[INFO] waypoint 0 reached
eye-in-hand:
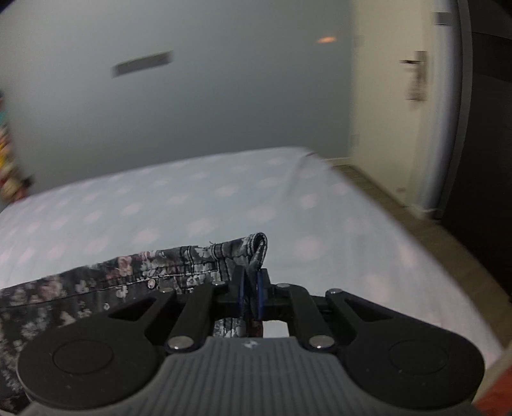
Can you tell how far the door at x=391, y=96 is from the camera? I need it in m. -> 1.28 m
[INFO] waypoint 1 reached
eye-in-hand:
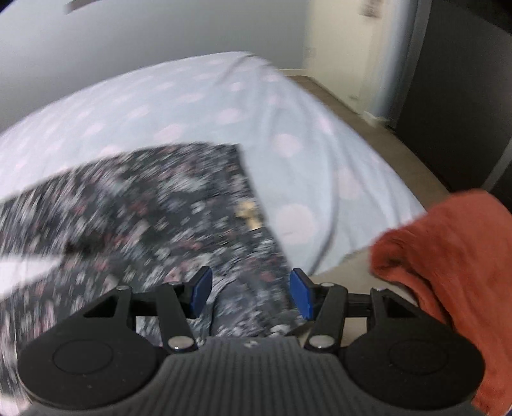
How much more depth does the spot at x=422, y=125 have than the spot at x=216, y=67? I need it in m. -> 0.25 m
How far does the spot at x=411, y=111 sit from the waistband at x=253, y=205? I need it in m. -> 1.27 m
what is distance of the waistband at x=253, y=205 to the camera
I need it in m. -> 0.35 m
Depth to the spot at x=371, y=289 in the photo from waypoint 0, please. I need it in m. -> 0.39 m
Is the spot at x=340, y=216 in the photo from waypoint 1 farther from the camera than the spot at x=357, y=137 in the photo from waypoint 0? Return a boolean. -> False
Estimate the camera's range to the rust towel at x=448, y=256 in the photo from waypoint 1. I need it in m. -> 0.17 m
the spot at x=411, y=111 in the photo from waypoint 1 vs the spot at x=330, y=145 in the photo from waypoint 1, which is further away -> The spot at x=411, y=111 in the photo from waypoint 1
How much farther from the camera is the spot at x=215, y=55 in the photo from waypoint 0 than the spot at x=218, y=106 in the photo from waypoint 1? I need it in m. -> 0.84 m
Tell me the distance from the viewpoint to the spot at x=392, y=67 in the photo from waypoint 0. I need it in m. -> 1.17 m
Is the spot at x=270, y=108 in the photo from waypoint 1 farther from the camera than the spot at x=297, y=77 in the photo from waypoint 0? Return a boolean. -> False
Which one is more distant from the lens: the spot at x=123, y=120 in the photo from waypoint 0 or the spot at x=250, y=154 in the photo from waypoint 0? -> The spot at x=123, y=120 in the photo from waypoint 0
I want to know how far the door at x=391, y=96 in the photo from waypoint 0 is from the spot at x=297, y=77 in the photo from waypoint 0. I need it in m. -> 0.71 m
